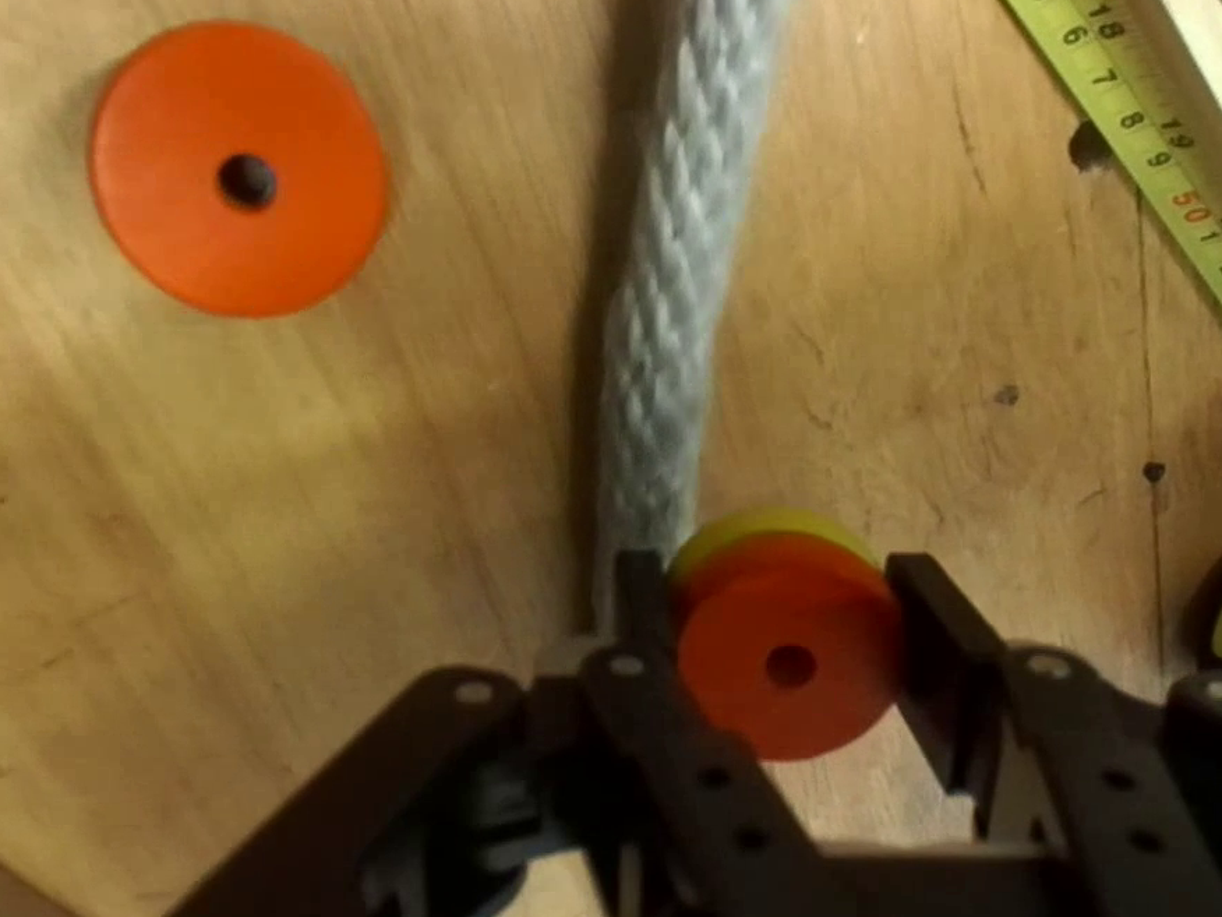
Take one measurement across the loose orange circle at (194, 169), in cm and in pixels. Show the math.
Real size ≈ 3.6 cm
Edges: (89, 169), (388, 169)
Apparent size = 388 − 89 = 299 px
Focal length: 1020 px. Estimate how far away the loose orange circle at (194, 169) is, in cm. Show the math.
Distance from the camera = focal length × real size ÷ apparent size = 1020 × 3.6 ÷ 299 = 12.3 cm
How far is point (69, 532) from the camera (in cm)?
16.4
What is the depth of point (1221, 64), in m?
0.168
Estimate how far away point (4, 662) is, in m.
0.169
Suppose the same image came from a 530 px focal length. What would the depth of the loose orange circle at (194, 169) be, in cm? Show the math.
Distance from the camera = focal length × real size ÷ apparent size = 530 × 3.6 ÷ 299 = 6.4 cm
